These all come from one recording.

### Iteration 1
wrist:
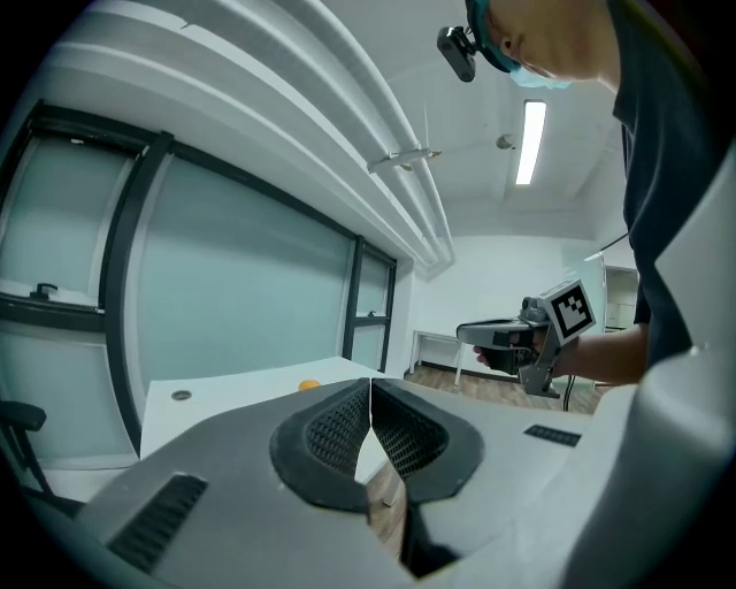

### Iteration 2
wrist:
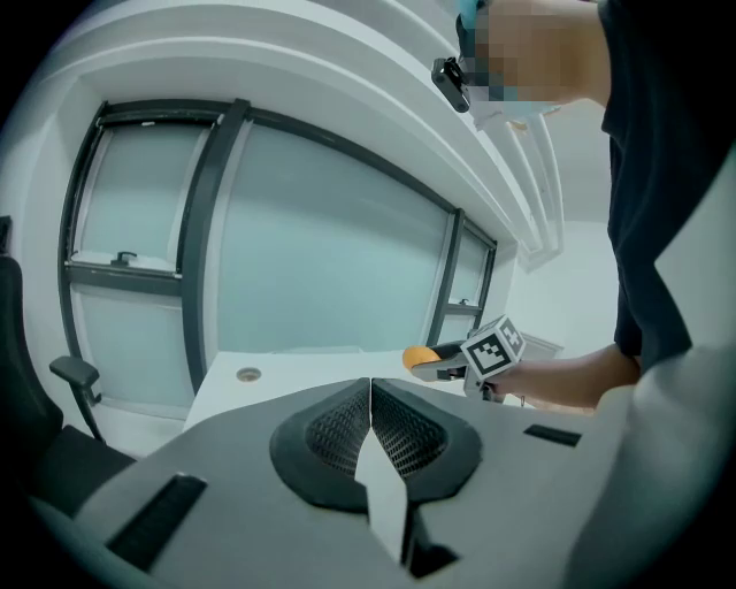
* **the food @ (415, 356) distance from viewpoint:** 1 ft
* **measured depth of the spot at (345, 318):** 4 ft
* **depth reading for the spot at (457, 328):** 6 ft
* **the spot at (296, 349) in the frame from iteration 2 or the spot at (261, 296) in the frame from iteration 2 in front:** the spot at (261, 296) in the frame from iteration 2
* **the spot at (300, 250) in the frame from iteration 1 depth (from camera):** 4 ft
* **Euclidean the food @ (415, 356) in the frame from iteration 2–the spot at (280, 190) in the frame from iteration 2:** 3 ft
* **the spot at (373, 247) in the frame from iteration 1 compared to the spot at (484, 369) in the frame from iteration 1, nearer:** the spot at (373, 247) in the frame from iteration 1
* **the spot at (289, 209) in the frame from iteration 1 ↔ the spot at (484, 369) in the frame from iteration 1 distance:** 12 ft
